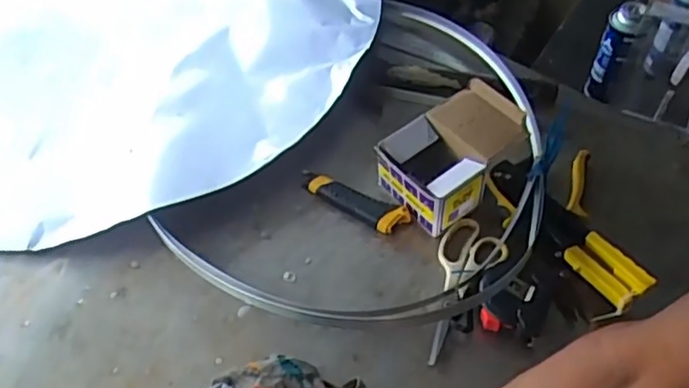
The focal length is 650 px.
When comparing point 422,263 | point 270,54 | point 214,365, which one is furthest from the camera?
point 270,54

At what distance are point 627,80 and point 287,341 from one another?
792mm

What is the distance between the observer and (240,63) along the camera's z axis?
3.220 ft

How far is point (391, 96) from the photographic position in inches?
37.49

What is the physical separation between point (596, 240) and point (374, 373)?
0.978ft

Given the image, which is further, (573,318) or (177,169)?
(177,169)

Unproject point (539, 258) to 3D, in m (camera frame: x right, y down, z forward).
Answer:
(0.228, 0.075, 0.764)

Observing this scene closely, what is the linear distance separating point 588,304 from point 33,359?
24.41 inches

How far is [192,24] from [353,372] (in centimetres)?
65.5

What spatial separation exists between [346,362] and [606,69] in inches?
29.16

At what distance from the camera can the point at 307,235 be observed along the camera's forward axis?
81.6 centimetres

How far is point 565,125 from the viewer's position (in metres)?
0.899

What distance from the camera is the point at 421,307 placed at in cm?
73.6

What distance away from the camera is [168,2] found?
1096 millimetres

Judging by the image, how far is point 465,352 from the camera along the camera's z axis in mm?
715

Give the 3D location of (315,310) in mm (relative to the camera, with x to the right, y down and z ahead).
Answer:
(-33, 130, 726)

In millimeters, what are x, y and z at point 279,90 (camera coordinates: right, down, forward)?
(-93, -150, 938)

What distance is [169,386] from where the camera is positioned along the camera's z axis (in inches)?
27.80

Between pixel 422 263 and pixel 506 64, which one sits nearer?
pixel 422 263

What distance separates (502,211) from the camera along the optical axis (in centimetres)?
84.6

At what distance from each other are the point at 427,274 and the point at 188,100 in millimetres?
409

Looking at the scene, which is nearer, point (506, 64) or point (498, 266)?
point (498, 266)

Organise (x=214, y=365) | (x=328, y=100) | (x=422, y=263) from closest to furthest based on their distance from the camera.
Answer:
1. (x=214, y=365)
2. (x=422, y=263)
3. (x=328, y=100)
